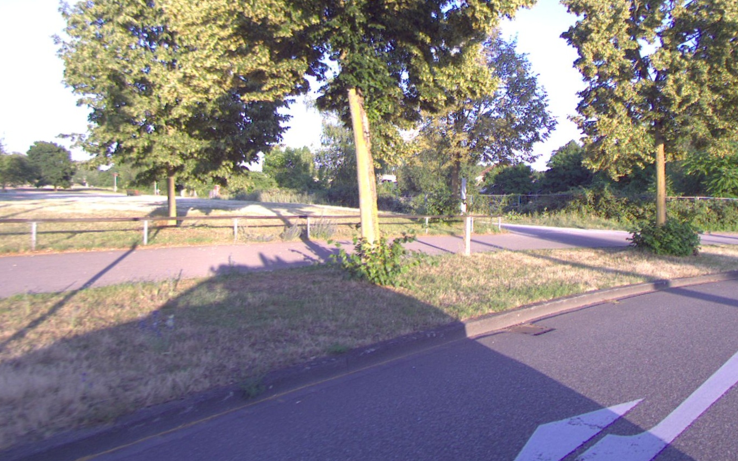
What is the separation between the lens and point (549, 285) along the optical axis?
8.79 metres

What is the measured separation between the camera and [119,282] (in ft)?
25.9

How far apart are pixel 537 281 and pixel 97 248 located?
906 centimetres

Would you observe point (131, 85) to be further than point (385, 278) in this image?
Yes

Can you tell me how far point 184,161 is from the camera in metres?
14.6

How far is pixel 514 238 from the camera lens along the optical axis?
17.5m

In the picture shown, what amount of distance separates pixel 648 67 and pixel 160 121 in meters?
13.6

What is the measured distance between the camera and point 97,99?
12868 mm

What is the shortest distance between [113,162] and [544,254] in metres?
11.6

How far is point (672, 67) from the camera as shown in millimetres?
13026

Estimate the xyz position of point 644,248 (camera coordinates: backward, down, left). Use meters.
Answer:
(-14.91, 0.48, -7.67)

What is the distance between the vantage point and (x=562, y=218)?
27690 mm

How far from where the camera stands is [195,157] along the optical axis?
639 inches

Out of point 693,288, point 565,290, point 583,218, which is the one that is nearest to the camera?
point 565,290

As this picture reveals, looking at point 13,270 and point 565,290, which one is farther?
point 13,270

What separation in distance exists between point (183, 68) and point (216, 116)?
6.87 meters

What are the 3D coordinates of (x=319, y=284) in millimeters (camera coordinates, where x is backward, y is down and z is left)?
(-8280, 774, 747)

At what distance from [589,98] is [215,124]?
1089 cm

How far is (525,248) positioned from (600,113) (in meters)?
4.15

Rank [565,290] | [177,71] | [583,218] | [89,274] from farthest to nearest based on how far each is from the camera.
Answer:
[583,218], [89,274], [565,290], [177,71]

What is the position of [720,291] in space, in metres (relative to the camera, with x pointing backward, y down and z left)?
(-9.12, 0.99, -5.97)

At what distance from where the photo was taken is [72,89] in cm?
1375

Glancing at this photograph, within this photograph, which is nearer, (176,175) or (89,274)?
(89,274)
